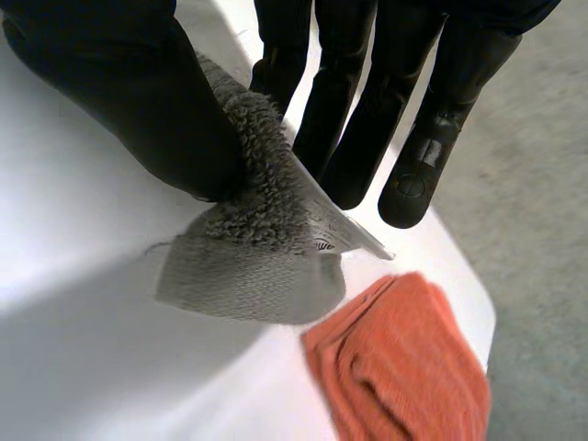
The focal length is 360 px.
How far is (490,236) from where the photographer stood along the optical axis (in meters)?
0.657

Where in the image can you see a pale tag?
(342, 235)

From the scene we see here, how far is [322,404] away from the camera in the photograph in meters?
0.309

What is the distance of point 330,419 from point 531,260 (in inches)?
20.32

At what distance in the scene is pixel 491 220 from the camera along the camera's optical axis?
0.647 meters

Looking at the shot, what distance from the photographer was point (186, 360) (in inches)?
9.83

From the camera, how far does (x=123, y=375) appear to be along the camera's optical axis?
22.1 cm

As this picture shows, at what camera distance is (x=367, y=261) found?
0.455 m

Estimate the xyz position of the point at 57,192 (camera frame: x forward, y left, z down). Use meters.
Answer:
(0.245, 0.159, -0.017)

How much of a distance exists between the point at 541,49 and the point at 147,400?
2.198 ft

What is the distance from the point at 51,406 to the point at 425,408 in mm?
256

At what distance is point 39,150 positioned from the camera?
25.0 cm

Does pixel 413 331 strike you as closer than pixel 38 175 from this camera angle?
No

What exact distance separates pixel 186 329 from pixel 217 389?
4.7 cm

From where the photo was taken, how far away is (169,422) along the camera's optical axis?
8.91 inches

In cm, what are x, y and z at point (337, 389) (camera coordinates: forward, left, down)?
(29.5, -3.8, 14.0)

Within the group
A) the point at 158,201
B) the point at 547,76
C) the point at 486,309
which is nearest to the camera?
the point at 158,201

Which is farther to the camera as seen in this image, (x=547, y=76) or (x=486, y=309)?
(x=486, y=309)
